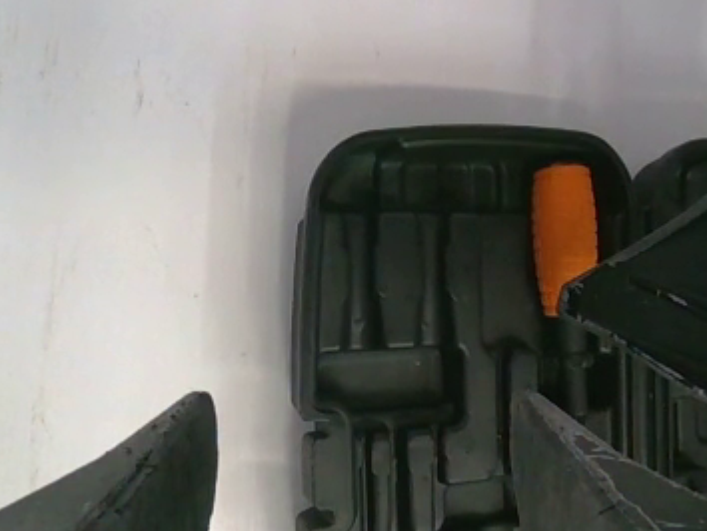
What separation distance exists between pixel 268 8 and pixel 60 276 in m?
0.13

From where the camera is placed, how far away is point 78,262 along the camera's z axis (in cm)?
29.2

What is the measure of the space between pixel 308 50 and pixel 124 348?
0.458ft

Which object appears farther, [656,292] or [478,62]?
[478,62]

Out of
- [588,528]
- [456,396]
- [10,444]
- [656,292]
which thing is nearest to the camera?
[588,528]

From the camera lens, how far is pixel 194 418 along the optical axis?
0.13m

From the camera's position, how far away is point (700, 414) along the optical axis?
343 mm

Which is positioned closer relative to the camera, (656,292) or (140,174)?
(656,292)

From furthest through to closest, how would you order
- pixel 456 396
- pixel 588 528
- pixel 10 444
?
1. pixel 456 396
2. pixel 10 444
3. pixel 588 528

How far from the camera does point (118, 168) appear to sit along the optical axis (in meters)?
0.30

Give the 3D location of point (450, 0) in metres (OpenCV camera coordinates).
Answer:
(0.042, -0.114, 0.339)

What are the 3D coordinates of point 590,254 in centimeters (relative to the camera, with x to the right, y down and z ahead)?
(10.1, -0.5, 32.8)

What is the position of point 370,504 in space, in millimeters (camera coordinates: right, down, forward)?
(7, 93, 296)

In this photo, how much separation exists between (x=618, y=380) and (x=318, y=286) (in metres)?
0.14

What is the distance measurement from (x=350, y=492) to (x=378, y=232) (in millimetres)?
100

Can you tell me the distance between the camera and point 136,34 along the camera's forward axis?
0.989 feet

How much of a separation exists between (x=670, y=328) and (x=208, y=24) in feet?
0.67

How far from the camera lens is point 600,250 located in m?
0.34

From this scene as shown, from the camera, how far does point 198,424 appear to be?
0.13 meters

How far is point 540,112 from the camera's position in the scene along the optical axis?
350 millimetres

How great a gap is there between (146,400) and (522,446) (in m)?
0.20

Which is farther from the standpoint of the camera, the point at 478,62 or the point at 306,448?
the point at 478,62

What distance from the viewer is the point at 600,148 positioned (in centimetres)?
33.1
